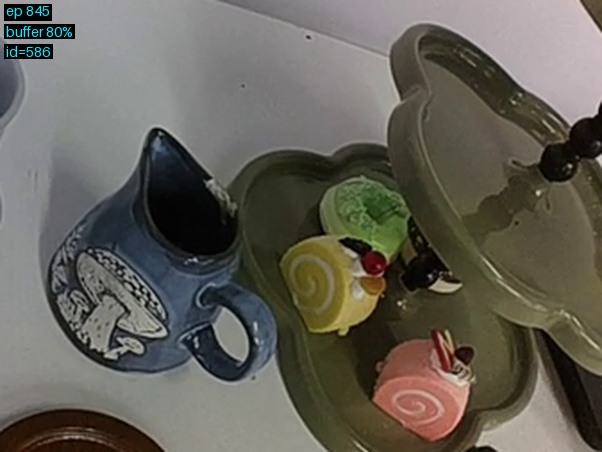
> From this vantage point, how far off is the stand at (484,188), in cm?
32.3
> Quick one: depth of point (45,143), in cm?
35.3
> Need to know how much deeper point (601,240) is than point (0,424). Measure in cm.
14.1
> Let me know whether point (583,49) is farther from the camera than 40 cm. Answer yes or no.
yes
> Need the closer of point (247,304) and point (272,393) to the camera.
point (247,304)
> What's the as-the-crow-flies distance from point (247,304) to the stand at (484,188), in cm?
14.7
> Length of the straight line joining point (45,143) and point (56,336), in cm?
13.1
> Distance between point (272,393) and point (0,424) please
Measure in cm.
15.2
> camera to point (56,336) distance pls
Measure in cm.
28.8
